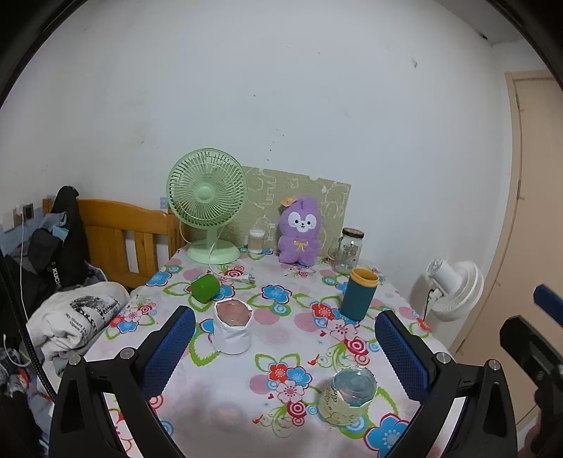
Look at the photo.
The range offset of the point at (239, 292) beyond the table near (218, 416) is 30.2 centimeters.
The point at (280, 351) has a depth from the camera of 35.1 centimeters.
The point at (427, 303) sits 75.8 centimeters from the camera.
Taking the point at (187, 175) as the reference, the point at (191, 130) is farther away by 14.4 centimeters.
